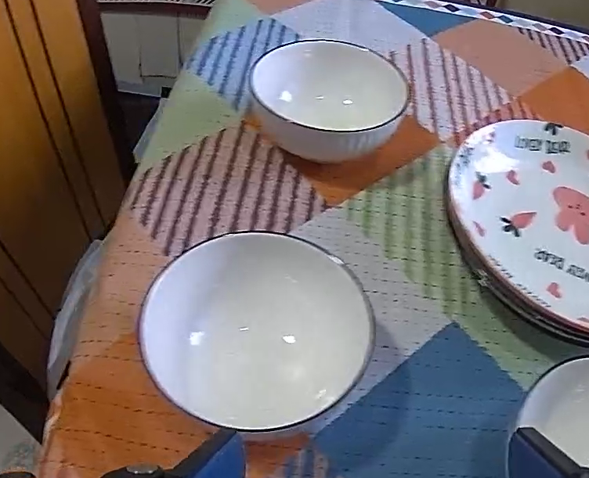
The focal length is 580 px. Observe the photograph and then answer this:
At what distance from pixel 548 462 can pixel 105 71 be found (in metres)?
0.66

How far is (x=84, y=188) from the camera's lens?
68.0cm

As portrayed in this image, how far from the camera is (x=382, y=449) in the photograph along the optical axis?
0.31m

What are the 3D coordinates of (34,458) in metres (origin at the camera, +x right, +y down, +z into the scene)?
(-0.527, 0.414, 1.012)

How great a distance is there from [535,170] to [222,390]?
11.29 inches

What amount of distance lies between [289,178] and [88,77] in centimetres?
33.0

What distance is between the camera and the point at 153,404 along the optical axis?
31.8cm

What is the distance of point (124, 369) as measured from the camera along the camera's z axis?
1.087 feet

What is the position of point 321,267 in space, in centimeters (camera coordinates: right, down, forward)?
(1.5, 1.5, 32.0)

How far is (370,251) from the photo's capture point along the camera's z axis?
0.40 m

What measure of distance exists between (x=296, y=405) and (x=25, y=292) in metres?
0.39

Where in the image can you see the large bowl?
(254, 341)

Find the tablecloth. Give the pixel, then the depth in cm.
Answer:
(418, 398), 33.0 cm

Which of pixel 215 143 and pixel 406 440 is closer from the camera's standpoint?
pixel 406 440

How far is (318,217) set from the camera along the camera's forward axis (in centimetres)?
41.5

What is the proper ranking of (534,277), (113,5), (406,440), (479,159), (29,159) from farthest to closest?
(113,5) > (29,159) > (479,159) > (534,277) > (406,440)

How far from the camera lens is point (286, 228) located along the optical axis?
0.41 meters

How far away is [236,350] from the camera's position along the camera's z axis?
1.065 feet

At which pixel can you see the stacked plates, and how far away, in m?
[573, 231], 0.388 m

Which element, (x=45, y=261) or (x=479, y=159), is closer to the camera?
(x=479, y=159)
